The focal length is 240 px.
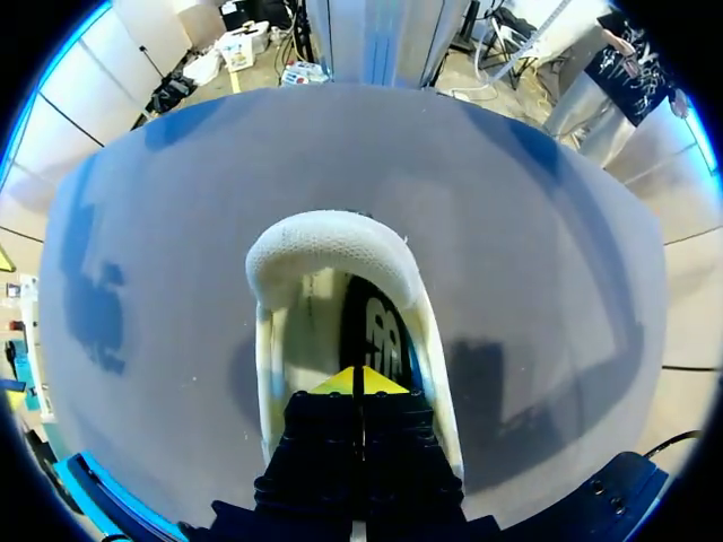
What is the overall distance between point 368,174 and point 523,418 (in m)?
0.27

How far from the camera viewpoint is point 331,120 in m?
0.19

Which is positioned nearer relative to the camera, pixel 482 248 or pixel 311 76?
pixel 482 248

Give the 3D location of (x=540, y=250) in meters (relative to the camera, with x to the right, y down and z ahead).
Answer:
(0.171, -0.025, 0.178)

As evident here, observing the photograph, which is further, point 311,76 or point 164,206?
point 311,76

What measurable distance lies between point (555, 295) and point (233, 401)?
0.30 m

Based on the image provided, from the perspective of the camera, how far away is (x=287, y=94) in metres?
0.19

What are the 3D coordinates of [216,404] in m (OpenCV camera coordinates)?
(-0.122, 0.109, 0.155)

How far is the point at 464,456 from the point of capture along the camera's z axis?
154mm

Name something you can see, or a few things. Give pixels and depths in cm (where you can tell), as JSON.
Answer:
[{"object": "padded heel collar", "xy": [327, 239], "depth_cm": 7.0}, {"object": "dark insole", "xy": [382, 329]}]

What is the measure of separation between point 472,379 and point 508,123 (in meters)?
0.28

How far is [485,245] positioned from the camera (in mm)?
176

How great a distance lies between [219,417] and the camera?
15.4 centimetres

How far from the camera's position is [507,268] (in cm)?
17.5

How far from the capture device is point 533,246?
17.8 centimetres

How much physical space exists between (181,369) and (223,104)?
29.0 centimetres

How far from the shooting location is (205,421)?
15.2 cm
